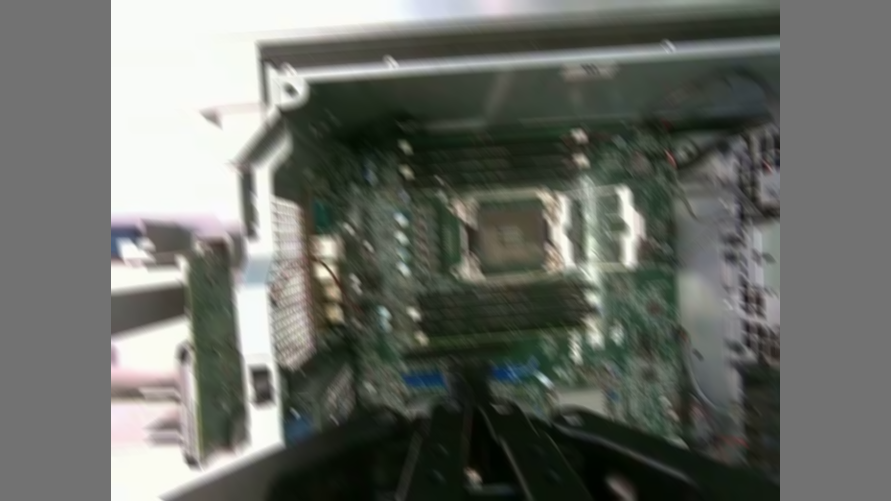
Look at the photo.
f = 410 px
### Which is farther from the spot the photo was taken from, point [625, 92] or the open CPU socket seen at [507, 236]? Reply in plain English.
The open CPU socket seen at [507, 236], I'd say.

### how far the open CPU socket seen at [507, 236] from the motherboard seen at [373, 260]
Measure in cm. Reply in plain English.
Close to 11.5 cm.

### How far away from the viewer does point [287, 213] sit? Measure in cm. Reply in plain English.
Approximately 27.7 cm.

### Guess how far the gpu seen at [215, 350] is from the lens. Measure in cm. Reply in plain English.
30.7 cm, roughly.

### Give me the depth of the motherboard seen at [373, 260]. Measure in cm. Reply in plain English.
Its depth is about 35.0 cm.

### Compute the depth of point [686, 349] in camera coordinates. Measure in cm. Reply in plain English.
Point [686, 349] sits about 32.7 cm away.

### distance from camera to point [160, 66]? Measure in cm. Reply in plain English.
Around 20.0 cm.

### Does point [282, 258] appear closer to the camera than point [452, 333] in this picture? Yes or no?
yes

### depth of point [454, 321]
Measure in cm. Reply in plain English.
That's 35.0 cm.

